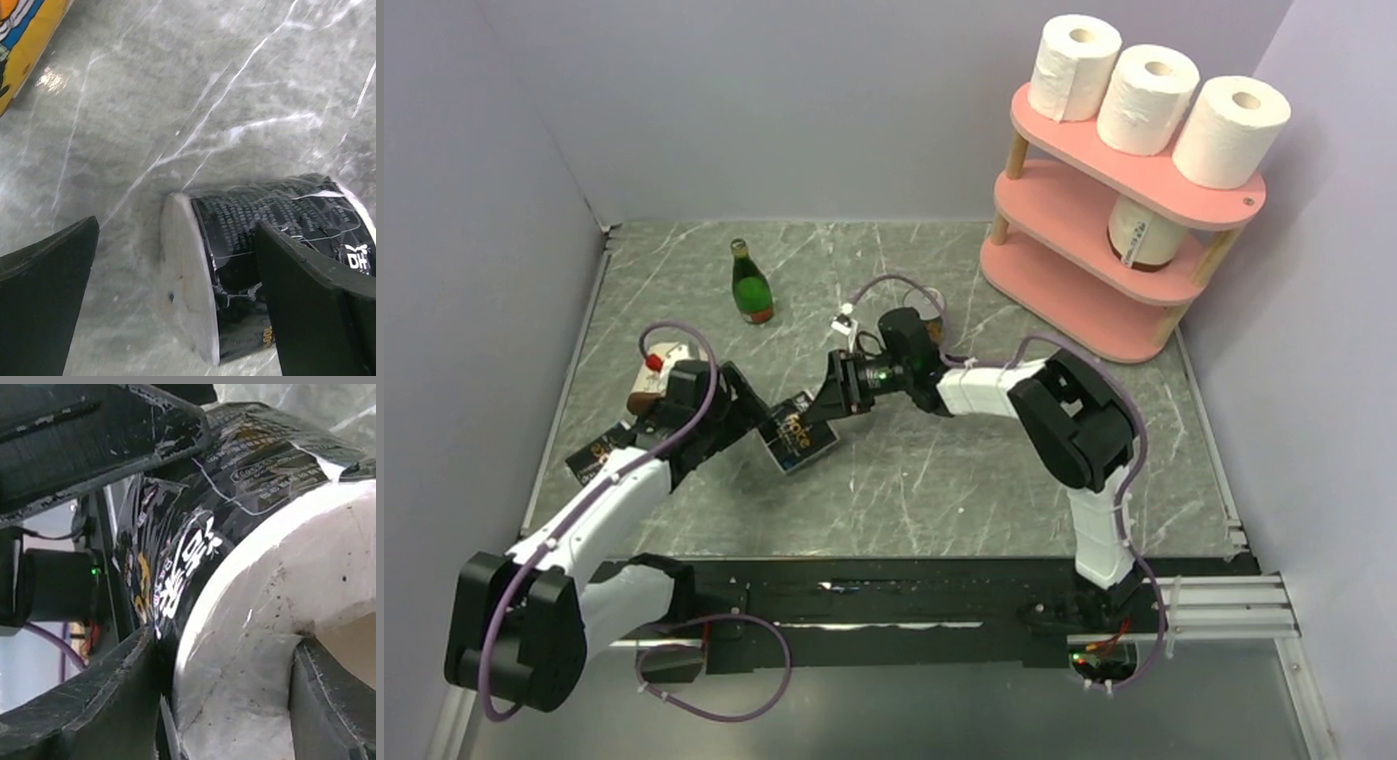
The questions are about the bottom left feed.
Operator: So how far away from us is pixel (59, 720) in this picture? Roughly is fine.
Robot: 0.08 meters.
Operator: Who's farther from the camera here, pixel (1, 423) or the black-wrapped roll at (338, 589)?
Robot: Pixel (1, 423).
Operator: Pixel (116, 446) is how far from the camera? Roughly is fine.
Robot: 0.16 meters.
Operator: how far apart the black-wrapped roll at (338, 589) and pixel (59, 720)
Roughly is fine.
Robot: 0.07 meters.
Operator: dist pixel (116, 446) to pixel (48, 566)? Roughly is fine.
Robot: 0.28 meters.
Operator: Tell me how far into the scene pixel (350, 551) sits, measured from the camera. Roughly is fine.
Robot: 0.12 meters.
Operator: What is the distance between the camera and pixel (239, 561)? Roughly is fine.
Robot: 0.11 meters.
Operator: How far does pixel (48, 566) lie from the point of view of this shot? Roughly is fine.
Robot: 0.43 meters.
